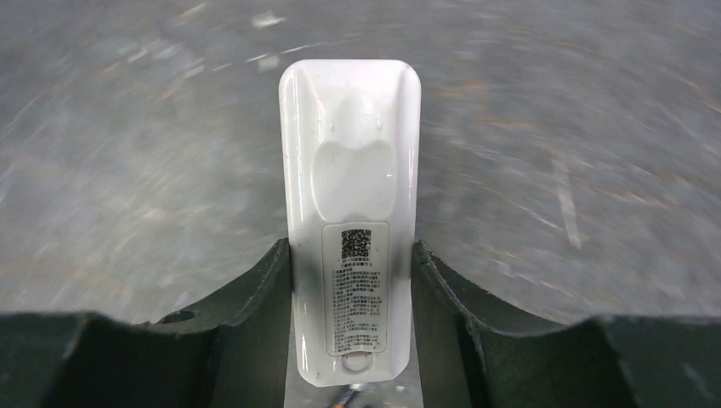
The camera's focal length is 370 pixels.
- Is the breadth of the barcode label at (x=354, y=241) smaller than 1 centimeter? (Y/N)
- N
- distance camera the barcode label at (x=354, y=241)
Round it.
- approx. 13 centimeters
